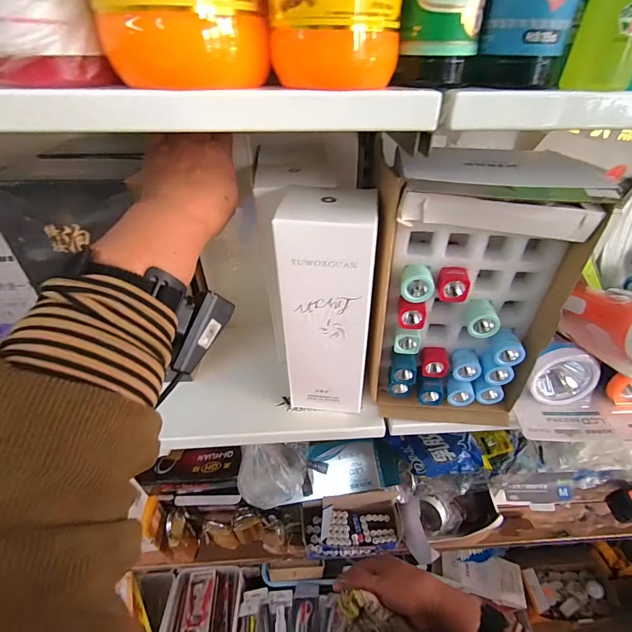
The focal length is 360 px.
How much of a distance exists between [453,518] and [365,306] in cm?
49.4

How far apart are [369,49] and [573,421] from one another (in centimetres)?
42.9

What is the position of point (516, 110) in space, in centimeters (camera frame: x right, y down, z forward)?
(12.0, -12.1, 20.9)

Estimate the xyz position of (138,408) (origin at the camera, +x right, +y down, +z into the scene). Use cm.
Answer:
(-10.5, 5.7, 22.0)

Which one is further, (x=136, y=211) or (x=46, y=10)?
(x=136, y=211)

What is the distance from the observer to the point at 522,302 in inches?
14.20

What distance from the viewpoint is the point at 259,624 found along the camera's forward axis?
0.90 m

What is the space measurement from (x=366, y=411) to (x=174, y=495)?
419 mm

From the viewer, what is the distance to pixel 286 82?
0.22 meters

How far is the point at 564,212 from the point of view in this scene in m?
0.27

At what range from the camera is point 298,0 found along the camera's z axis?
183 millimetres

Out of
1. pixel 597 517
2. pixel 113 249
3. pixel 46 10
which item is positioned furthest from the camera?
pixel 597 517

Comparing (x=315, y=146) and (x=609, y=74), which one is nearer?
(x=609, y=74)

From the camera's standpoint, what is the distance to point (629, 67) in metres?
0.20

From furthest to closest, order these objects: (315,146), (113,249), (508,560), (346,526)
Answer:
(508,560)
(346,526)
(315,146)
(113,249)

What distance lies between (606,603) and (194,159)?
1389 millimetres

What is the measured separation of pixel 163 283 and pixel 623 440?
1.577ft

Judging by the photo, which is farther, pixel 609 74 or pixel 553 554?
pixel 553 554

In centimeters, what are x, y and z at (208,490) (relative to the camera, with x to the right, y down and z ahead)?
(-18.3, 30.3, 61.5)

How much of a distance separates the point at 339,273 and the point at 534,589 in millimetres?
1092

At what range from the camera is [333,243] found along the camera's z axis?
293mm

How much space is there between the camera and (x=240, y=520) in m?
0.62

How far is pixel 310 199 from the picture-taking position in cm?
31.2
